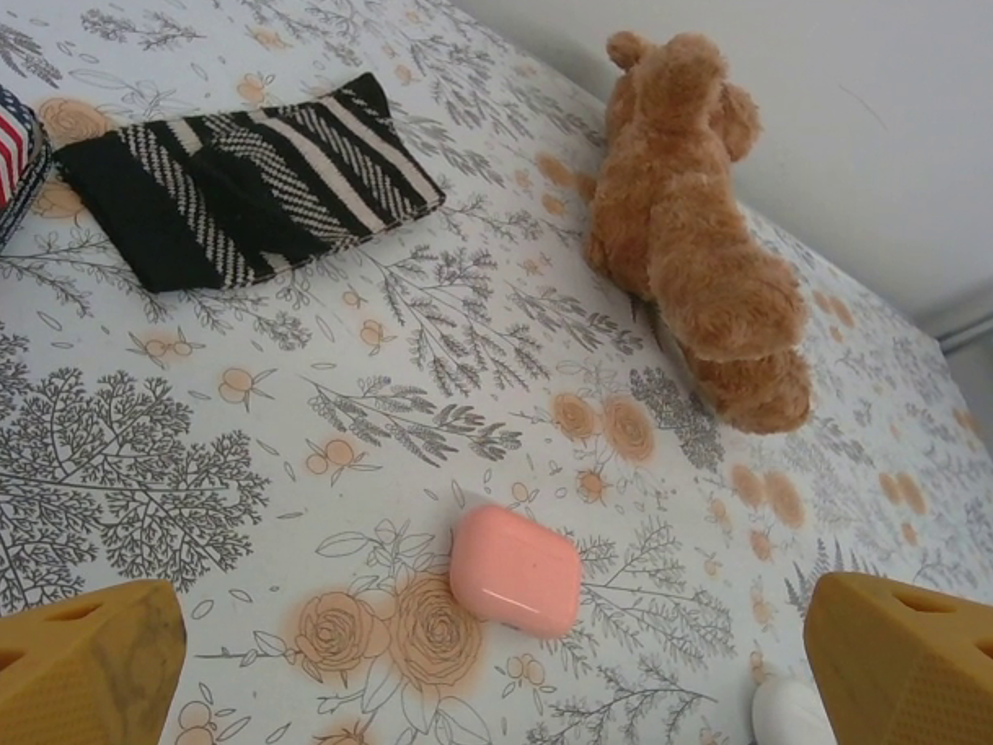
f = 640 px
[request] Can you confirm whether the striped sock is to the right of the gripper?
[reply] Nope
[request] Name the object, the pink case @ column 517, row 571 or the teddy bear, that is closer to the gripper's fingertips.
[reply] The pink case
[request] in the photo, does the striped sock have to go down or up to get to the pink case @ column 517, row 571?
[reply] Down
